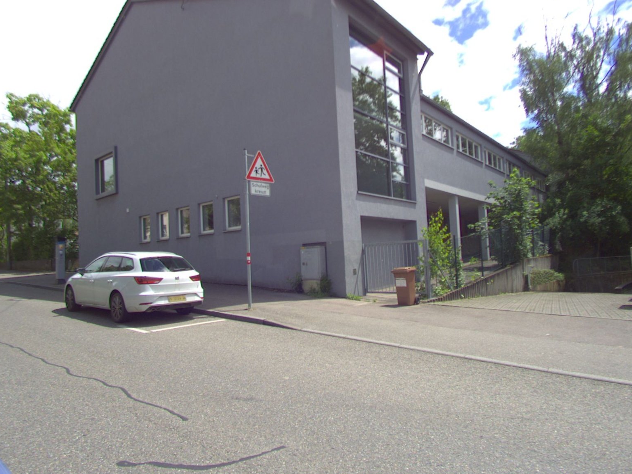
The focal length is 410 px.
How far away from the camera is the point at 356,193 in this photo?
1231 cm

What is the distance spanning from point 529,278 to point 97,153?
2260 cm

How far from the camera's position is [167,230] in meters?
17.3

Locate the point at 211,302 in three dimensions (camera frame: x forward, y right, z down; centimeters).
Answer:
(1041, -270, 163)

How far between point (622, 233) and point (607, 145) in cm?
584

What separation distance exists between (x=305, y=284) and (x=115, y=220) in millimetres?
13159

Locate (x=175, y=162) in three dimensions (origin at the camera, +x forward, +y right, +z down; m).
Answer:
(17.14, -5.98, -3.06)

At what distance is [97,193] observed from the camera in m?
22.0

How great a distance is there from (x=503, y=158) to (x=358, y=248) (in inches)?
728

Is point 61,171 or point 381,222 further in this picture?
point 61,171

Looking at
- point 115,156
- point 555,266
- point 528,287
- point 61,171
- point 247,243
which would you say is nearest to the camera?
point 247,243

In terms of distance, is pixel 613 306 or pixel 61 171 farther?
pixel 61 171

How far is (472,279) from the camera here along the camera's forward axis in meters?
14.3

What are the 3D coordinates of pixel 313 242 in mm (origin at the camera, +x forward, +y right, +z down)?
(12508, -92, 170)

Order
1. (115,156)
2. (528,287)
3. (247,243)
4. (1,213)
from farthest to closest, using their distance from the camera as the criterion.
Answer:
(1,213), (115,156), (528,287), (247,243)

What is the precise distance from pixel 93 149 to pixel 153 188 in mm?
6998

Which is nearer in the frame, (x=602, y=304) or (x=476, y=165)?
(x=602, y=304)

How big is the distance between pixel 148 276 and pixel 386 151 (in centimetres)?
1142

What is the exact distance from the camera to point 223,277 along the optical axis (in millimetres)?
15027

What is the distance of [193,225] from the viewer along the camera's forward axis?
16248mm

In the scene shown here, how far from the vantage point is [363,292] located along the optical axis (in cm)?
1219

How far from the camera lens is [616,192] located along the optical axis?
85.1ft

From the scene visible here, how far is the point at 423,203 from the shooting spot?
16.0 meters
